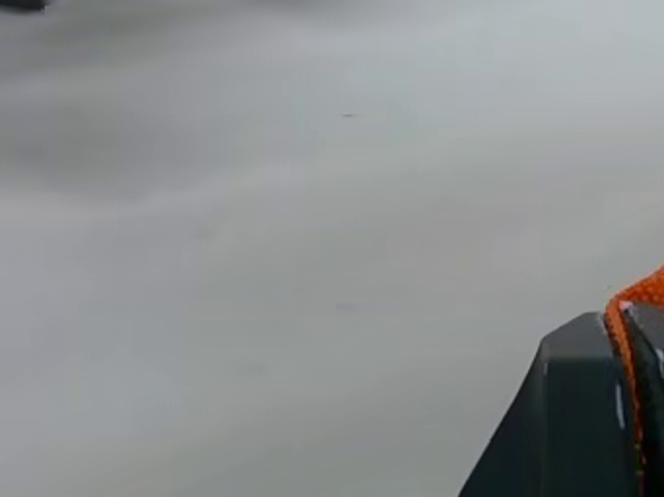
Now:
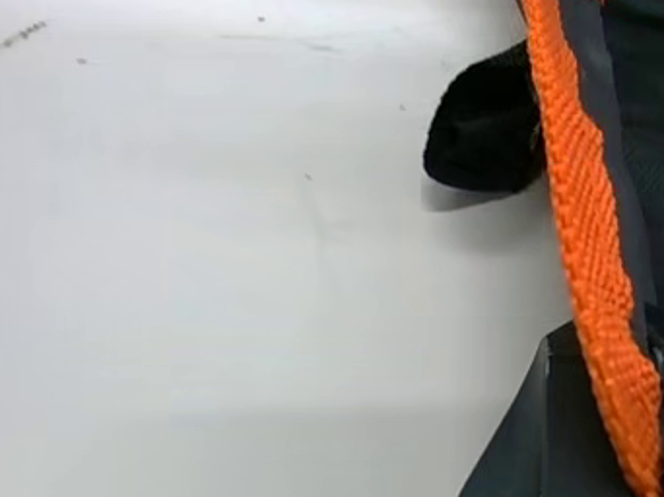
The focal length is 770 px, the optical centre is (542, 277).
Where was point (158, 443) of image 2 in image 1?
out of view
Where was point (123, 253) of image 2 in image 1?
out of view
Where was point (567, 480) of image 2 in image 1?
on the gripper
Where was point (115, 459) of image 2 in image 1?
out of view
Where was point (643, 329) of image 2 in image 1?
on the gripper
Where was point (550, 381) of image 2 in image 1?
on the gripper
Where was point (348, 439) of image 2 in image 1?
out of view
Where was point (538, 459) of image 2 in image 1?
on the gripper
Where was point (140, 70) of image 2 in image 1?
out of view
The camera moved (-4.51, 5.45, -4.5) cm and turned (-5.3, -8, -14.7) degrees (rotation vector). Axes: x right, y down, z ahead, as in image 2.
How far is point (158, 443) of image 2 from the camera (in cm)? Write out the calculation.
Match in image 1: out of view, so can't triangulate
Depth by eye ≈ 10.9 cm
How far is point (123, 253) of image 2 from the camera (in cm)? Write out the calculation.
Match in image 1: out of view, so can't triangulate
Depth by eye ≈ 12.5 cm
